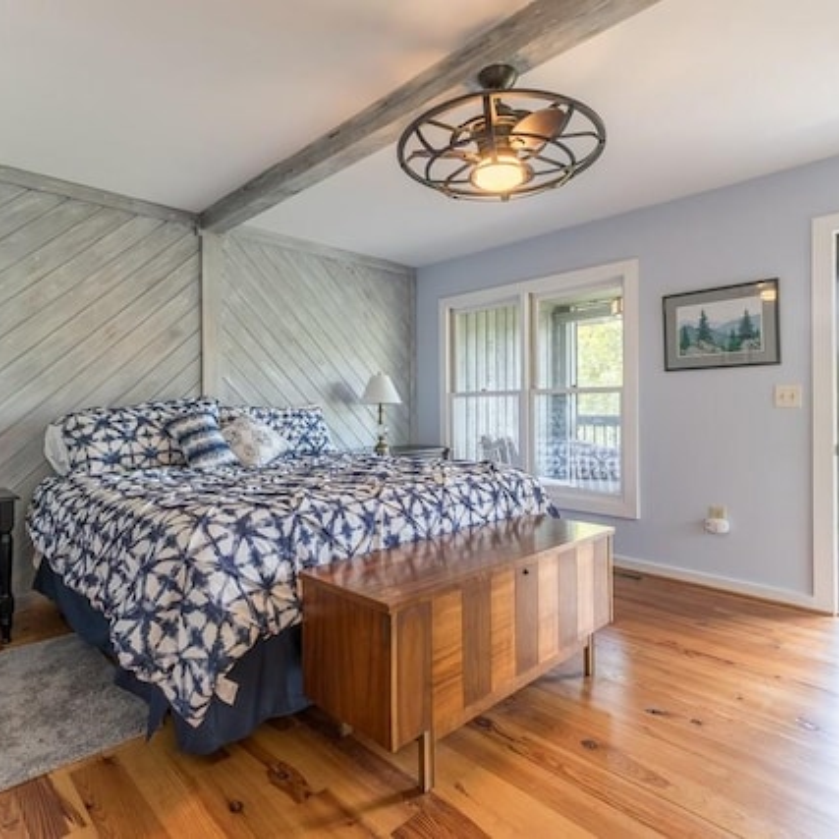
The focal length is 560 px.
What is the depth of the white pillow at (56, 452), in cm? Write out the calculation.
Edges: (47, 425), (63, 475)
Physical size ≈ 27.5 cm
Size in pixels = √((63 − 47)² + (475 − 425)²) = 52 px
Distance from the camera = focal length × physical size / size in pixels = 560 × 27.5 / 52 = 296.2 cm
